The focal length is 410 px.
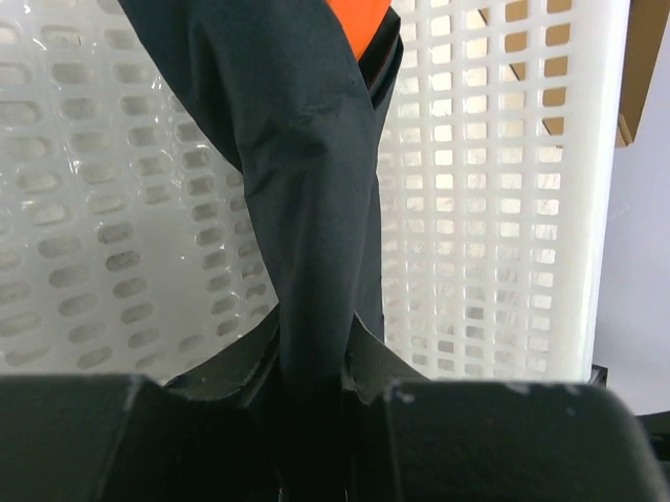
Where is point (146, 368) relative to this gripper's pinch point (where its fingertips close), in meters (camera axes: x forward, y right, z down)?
(0.001, -0.064, 0.024)

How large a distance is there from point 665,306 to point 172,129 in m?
0.748

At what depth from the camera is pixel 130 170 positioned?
5.25 inches

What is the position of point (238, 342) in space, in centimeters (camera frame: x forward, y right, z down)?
(9.9, -2.3, 2.1)

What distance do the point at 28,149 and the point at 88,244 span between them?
0.102 feet

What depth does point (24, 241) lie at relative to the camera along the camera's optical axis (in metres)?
0.116

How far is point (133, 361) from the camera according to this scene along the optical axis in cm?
14.7

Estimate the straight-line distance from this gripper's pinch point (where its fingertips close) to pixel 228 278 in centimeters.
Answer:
4.3

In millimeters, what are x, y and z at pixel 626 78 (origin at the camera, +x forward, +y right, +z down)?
(381, 275, -166)

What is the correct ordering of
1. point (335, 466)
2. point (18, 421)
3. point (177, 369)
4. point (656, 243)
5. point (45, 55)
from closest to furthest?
point (18, 421) → point (335, 466) → point (45, 55) → point (177, 369) → point (656, 243)

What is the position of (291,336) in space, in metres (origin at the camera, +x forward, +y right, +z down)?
(0.089, -0.009, 0.017)

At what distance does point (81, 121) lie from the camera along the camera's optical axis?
0.398 ft

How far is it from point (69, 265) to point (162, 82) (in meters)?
0.067

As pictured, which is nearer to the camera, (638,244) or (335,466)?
(335,466)

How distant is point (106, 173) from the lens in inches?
5.05

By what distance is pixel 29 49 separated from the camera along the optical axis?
0.109 meters

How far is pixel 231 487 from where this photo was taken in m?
0.061

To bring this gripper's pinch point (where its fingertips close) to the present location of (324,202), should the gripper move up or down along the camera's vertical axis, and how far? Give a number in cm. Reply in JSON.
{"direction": "up", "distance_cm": 2.8}

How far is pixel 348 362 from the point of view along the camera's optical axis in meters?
0.087

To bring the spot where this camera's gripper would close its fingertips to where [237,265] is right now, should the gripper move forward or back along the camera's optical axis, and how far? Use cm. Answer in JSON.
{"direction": "forward", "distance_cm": 2.1}

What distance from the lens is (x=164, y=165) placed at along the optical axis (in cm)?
14.2

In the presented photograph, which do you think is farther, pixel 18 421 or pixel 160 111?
pixel 160 111

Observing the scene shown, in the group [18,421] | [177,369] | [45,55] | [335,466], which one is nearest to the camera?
[18,421]

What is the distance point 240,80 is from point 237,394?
0.207ft

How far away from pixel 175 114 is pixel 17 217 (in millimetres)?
58

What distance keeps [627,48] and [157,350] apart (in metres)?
0.479

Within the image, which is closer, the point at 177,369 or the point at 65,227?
the point at 65,227
